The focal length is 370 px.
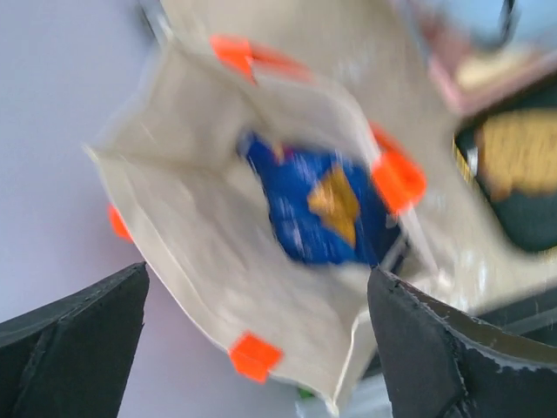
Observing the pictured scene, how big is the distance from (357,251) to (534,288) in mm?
210

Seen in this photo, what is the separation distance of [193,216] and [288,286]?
0.449 feet

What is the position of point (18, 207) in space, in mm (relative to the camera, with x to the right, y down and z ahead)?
(-235, -1, 334)

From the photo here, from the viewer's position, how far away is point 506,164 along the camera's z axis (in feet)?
1.391

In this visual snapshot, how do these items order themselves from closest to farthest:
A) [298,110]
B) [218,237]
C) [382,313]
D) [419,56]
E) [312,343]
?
[382,313], [312,343], [298,110], [218,237], [419,56]

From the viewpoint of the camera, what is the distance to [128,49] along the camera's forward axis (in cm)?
61.0

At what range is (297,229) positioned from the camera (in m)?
0.499

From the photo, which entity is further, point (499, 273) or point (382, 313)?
point (499, 273)

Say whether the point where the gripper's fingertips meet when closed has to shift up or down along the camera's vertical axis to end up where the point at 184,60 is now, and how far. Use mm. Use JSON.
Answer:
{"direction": "up", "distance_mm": 166}

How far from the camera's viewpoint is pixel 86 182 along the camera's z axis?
1.367ft

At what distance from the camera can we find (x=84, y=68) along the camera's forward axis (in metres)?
0.502

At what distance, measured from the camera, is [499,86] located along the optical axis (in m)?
0.396

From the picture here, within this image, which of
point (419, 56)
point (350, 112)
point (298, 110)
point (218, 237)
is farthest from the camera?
point (419, 56)

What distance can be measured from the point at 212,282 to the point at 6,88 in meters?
0.293

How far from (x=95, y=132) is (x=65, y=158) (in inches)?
2.75

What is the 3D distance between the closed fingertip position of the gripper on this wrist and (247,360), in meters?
0.178

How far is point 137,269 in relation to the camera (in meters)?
0.137

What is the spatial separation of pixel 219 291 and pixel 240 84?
22.2 centimetres

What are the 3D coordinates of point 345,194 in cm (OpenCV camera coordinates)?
(8.2, -1.7, 46.2)

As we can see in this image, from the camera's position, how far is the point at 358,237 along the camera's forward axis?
474 mm

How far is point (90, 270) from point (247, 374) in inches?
7.47

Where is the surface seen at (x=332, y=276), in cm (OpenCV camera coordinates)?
(7.3, 9.2, 51.1)

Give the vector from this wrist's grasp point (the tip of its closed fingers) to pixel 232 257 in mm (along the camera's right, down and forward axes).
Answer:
(-44, 29, 275)

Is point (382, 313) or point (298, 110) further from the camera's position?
point (298, 110)

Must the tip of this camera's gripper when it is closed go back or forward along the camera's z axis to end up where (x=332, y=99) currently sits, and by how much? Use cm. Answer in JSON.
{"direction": "forward", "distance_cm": 13.9}

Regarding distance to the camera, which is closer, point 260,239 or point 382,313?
point 382,313

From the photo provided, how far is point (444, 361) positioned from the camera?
8.2 cm
